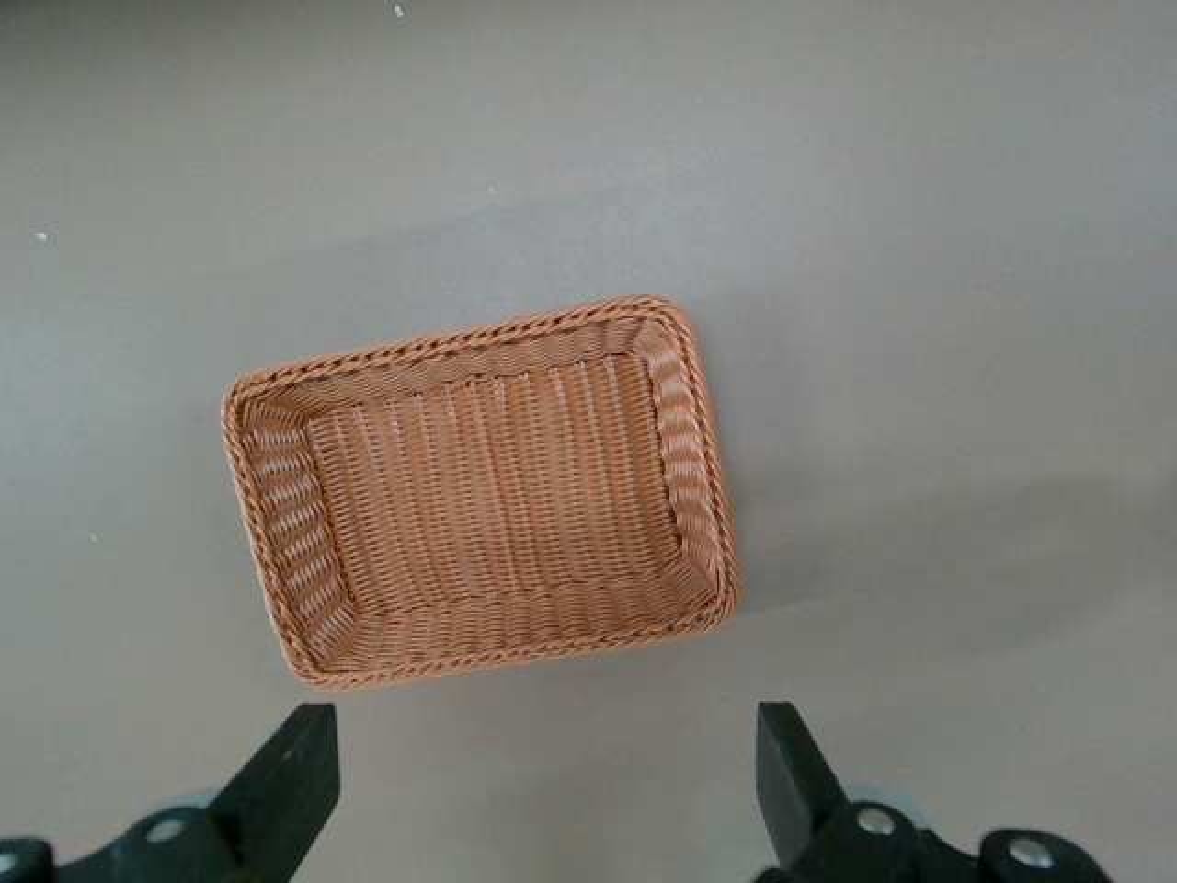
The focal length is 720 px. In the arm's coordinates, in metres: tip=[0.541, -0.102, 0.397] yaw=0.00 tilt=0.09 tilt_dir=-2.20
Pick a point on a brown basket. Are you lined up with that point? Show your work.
Brown basket: pixel (482, 482)
Going straight down, the gripper lands at: (608, 446)
Offset right in the picture ~ -0.101 m
Offset up in the picture ~ -0.028 m
Picture right, in the arm's axes = (cos(yaw), sin(yaw)) = (cos(0.00), sin(0.00)) = (1.000, 0.000)
Picture up, in the arm's axes = (-sin(yaw), cos(yaw)) = (0.000, 1.000)
Move = offset right * picture right + offset up * picture up = -0.101 * (1.000, 0.000) + (-0.028) * (0.000, 1.000) = (-0.101, -0.028) m
Target = tip + move = (0.541, -0.102) + (-0.101, -0.028) = (0.440, -0.130) m
Distance to move = sqrt((-0.101)**2 + (-0.028)**2) = 0.105 m
Lined up (within 0.02 m)? 0.105 >= 0.02, so no
